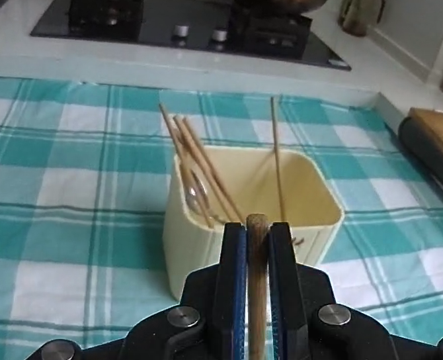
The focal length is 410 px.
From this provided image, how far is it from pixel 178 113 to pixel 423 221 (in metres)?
0.460

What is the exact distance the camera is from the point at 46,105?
0.651 meters

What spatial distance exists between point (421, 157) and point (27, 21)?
886 millimetres

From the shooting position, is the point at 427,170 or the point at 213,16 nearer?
the point at 427,170

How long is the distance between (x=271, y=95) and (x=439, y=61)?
51.7 cm

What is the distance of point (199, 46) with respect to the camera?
2.771 feet

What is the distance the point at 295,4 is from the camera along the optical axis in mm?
897

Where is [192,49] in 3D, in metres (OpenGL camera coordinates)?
(-0.064, 0.272, -0.826)

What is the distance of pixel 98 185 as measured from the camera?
0.536 m

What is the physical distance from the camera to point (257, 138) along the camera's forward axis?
709mm

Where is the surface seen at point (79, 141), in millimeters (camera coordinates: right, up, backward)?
(-218, 55, -597)

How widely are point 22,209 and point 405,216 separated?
22.15 inches

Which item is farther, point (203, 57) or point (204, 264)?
point (203, 57)

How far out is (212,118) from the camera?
2.389 ft

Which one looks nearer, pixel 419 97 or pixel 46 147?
pixel 46 147

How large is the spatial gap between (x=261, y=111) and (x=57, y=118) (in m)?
0.381

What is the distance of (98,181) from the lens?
540 millimetres

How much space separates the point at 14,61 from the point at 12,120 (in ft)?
0.468

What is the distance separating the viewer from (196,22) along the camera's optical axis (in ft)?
3.177

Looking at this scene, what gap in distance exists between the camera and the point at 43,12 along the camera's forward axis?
847mm

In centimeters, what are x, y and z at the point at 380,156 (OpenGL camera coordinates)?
(30.5, 4.1, -74.5)

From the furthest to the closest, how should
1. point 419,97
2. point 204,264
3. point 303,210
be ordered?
point 419,97, point 303,210, point 204,264

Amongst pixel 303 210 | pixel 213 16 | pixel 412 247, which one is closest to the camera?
pixel 303 210
